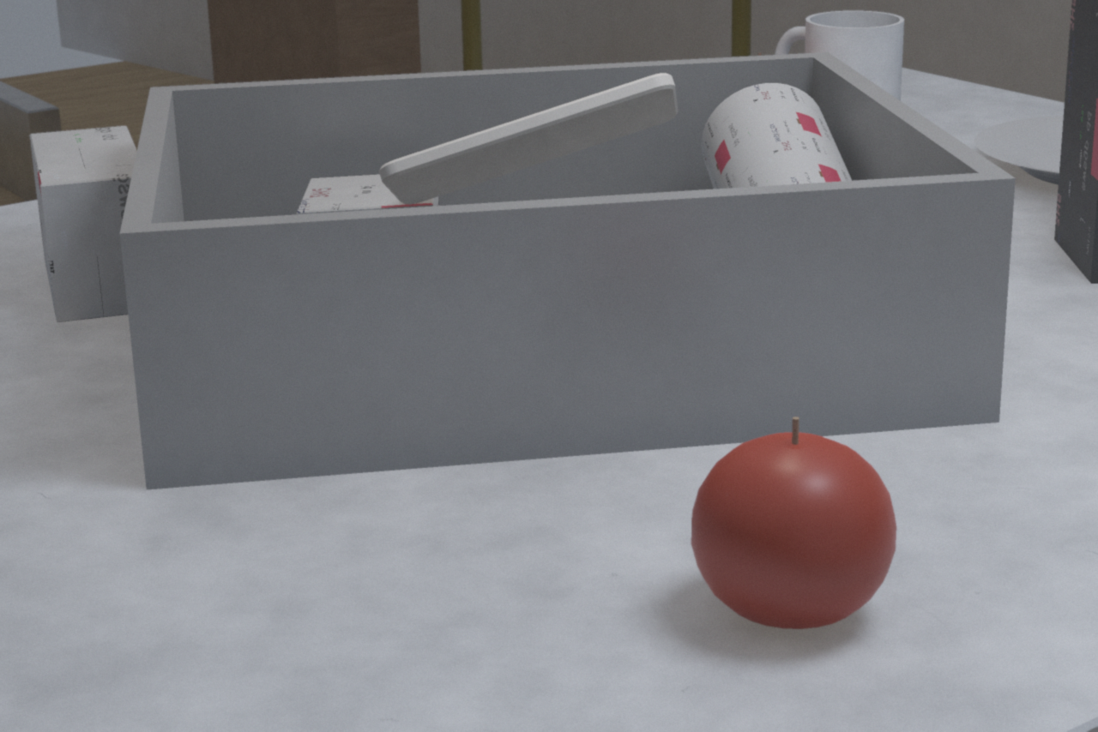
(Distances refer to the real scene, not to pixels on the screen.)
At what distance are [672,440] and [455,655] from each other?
0.214 metres

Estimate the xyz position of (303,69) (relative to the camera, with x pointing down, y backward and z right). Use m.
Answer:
(-0.561, -3.630, -0.465)

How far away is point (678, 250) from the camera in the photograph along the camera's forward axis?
0.859 metres

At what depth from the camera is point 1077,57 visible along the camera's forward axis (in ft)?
3.688

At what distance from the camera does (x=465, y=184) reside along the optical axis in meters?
0.980

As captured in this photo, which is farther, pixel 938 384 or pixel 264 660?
pixel 938 384

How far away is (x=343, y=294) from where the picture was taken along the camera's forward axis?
2.766ft

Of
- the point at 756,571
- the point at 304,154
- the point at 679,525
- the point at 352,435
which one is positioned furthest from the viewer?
the point at 304,154

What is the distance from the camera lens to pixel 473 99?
1.114 meters

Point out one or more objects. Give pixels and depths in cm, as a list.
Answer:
- box (83, 217): 106.5 cm

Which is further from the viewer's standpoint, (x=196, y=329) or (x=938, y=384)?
(x=938, y=384)

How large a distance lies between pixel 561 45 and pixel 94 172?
3.351m

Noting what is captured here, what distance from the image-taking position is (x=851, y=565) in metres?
0.692

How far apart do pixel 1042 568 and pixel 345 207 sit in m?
0.408

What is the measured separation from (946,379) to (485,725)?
0.337 metres

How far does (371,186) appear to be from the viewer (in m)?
1.036

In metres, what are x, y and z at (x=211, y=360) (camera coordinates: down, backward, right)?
(-0.002, -0.844, -0.149)

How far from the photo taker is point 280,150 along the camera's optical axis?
110.8 cm
